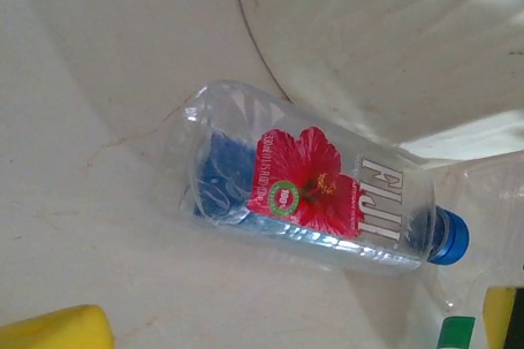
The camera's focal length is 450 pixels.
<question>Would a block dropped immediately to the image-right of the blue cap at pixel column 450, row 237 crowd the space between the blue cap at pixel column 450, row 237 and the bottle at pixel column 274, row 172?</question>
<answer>no</answer>
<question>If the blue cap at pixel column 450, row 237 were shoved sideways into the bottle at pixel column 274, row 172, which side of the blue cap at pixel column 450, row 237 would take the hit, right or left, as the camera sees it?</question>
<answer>left</answer>
